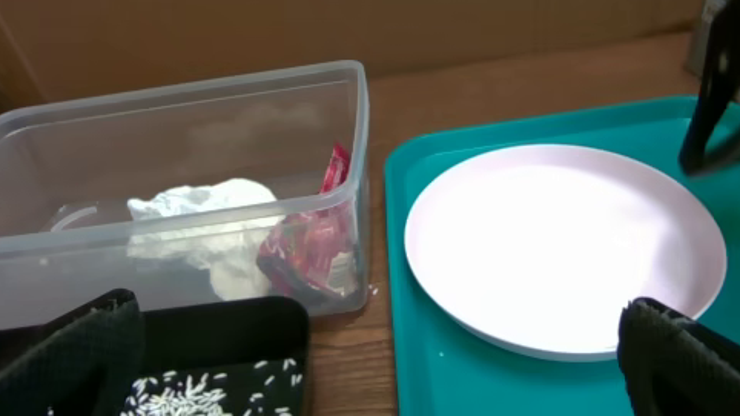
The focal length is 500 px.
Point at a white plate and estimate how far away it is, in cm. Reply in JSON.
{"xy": [558, 231], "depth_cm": 33.3}
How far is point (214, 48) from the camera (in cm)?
61.6
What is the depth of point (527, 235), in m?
0.332
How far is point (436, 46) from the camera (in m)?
0.603
